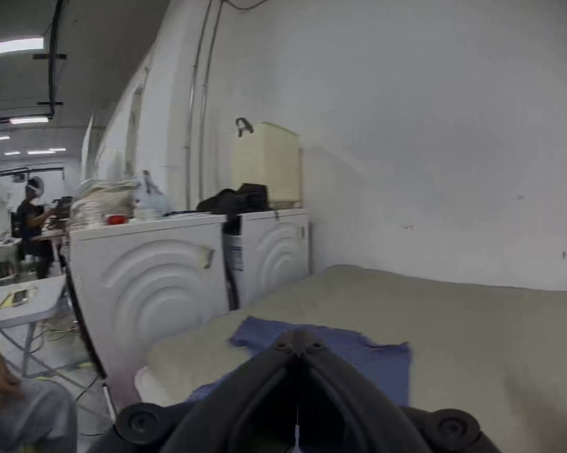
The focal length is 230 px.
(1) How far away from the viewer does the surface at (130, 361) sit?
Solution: Roughly 0.53 m.
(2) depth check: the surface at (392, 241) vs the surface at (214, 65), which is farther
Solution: The surface at (214, 65), by depth.
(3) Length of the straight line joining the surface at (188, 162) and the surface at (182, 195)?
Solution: Straight line: 0.27 m.
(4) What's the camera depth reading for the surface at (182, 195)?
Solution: Roughly 1.61 m.
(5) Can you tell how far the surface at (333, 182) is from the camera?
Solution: Roughly 1.38 m.
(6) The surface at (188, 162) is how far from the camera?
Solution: That's 1.63 m.
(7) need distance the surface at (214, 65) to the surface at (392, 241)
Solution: Estimated: 2.07 m.
